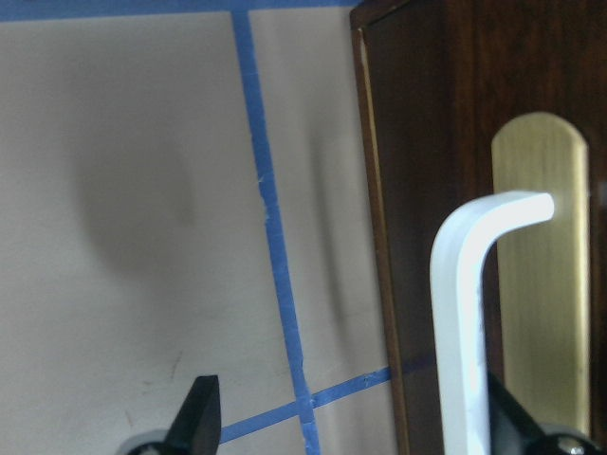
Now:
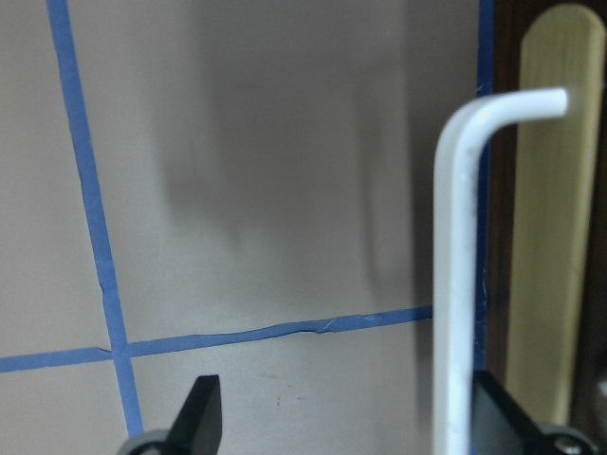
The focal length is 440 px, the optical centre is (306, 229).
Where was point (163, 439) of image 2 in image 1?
on the gripper
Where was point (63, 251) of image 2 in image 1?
out of view
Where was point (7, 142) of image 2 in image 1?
out of view
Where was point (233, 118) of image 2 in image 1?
out of view
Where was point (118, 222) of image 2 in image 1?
out of view
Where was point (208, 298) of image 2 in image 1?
out of view
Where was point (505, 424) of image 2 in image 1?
on the gripper
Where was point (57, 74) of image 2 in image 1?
out of view
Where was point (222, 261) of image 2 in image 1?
out of view
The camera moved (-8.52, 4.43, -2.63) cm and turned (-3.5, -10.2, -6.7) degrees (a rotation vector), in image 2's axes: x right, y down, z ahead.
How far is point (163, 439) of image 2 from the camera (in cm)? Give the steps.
Same point in image 1: it moves with the camera, so can't triangulate
Depth ~ 11.3 cm
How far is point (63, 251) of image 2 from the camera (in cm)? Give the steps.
Same point in image 1: out of view, so can't triangulate
Depth ~ 25.7 cm
